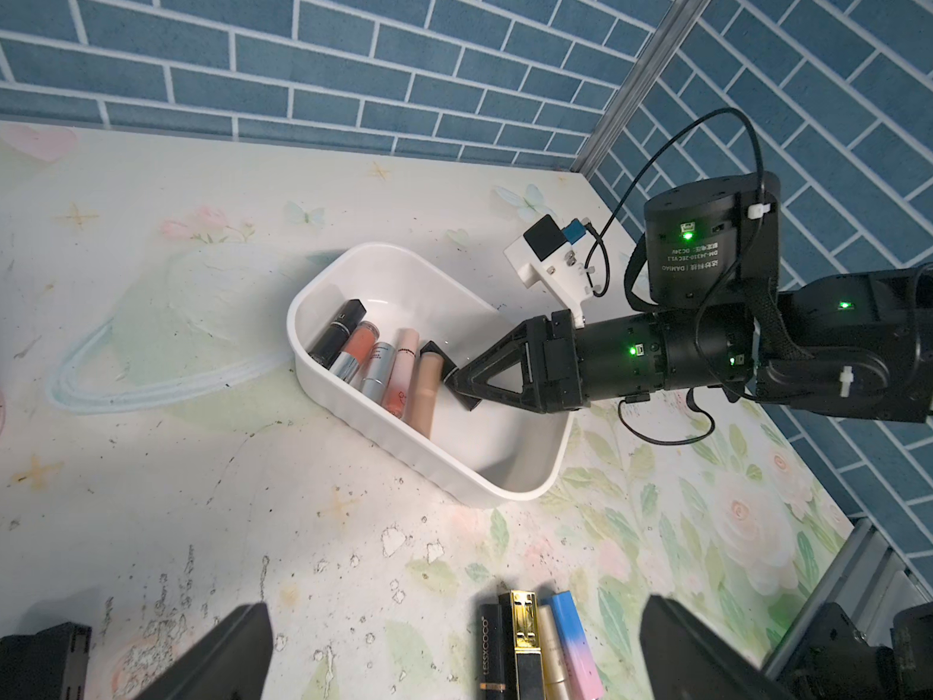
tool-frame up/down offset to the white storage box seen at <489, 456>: down by 14.4 cm
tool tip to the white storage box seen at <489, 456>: 28.9 cm
